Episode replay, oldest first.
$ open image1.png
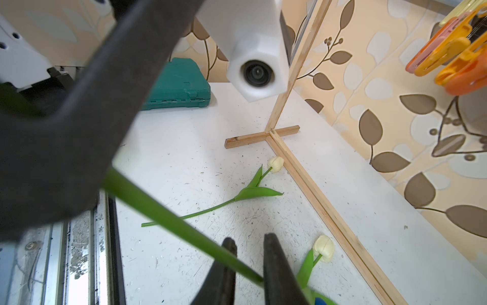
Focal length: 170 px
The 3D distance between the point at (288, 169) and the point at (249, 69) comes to 36.6 centimeters.
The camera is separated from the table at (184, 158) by 38.8 centimeters.
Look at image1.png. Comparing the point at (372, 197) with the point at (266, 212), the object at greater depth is the point at (372, 197).
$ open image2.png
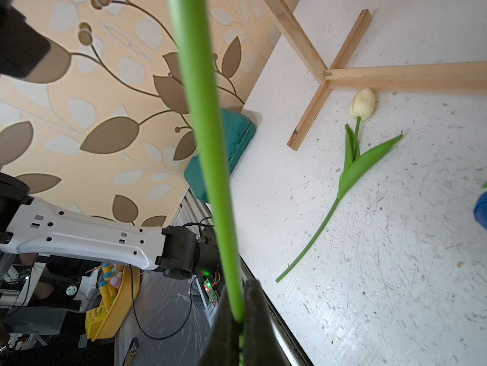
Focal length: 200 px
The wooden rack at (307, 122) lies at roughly 40.2 centimeters from the camera.
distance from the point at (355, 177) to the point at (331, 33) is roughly 34.0 centimeters
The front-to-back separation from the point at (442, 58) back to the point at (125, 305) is 42.1 centimeters.
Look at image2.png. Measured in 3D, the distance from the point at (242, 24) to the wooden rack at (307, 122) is 39.9 centimeters.
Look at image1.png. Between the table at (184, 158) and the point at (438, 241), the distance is 68.5 centimeters.
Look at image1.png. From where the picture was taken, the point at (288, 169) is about 44.0 centimeters away.
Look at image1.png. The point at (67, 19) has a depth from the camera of 39.7 centimeters.
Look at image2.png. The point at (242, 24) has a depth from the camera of 59.5 centimeters.
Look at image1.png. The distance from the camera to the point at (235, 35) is 9.1 centimeters.
